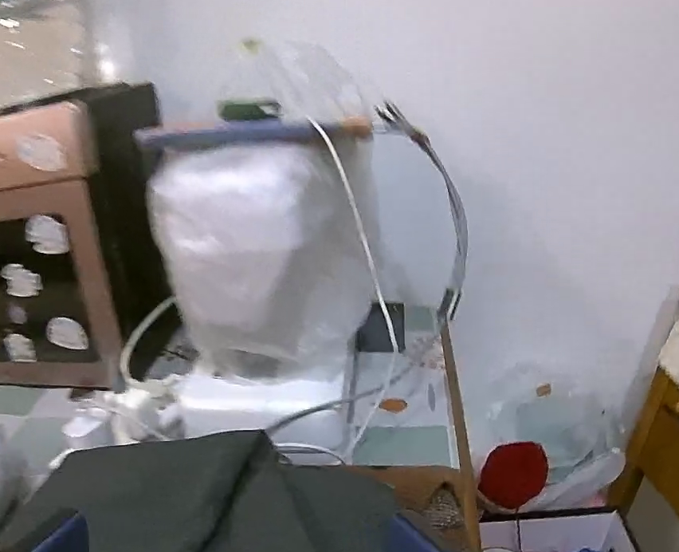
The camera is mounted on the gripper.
Question: Do you think the dark grey garment @ (190, 520) or pixel (402, 181) is closer to the camera? Tell me briefly.
Answer: Should be the dark grey garment @ (190, 520).

Question: Which of the two, pixel (477, 166) or pixel (270, 392), is further from the camera? Answer in a sentence.
Answer: The more distant is pixel (477, 166).

Question: Can you tell how far pixel (196, 214) is from the camera? A rough figure will do. Tell me briefly.
Answer: 0.44m, roughly.

Question: Pixel (633, 214) is how far from the camera? A rough figure will do. Tell me briefly.
Answer: 0.78m from the camera.

Question: Does pixel (492, 17) fall at a range of less than 1m from the camera?
Answer: yes

Question: Camera-to-pixel (667, 127) range? A rough figure will do. Tell me briefly.
Answer: Close to 0.74m.

